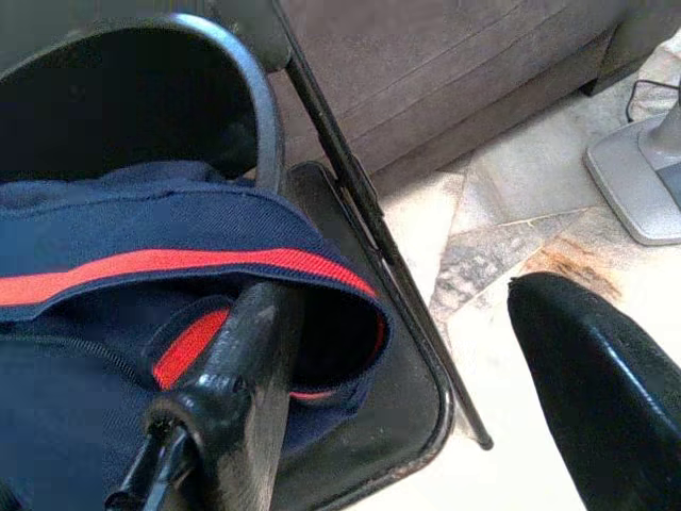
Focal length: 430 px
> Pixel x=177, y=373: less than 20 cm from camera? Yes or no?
Yes
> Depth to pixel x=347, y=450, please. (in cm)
38.3 cm
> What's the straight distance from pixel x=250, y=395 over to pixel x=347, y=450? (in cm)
35.8 cm
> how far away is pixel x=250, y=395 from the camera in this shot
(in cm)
6.1 cm
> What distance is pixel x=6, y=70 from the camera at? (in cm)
29.5 cm
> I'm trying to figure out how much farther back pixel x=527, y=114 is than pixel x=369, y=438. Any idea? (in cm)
41.3 cm
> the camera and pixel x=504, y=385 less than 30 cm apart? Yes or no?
No
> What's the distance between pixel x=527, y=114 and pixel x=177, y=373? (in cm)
84.4 cm
